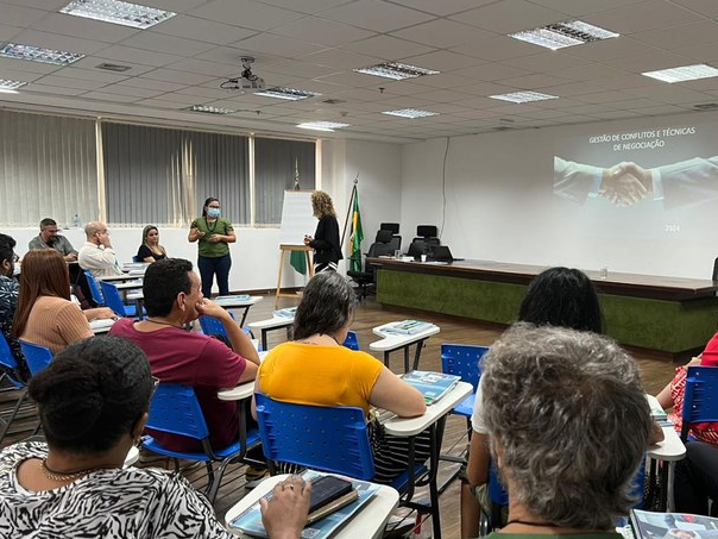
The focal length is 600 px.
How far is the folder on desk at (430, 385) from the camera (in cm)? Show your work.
Opposite edges: (401, 377), (460, 377)
True size ≈ 24.3 cm
Size in the image = 460 - 401 = 59 px
Distance = focal length × true size / size in the image = 600 × 24.3 / 59 = 247.1 cm
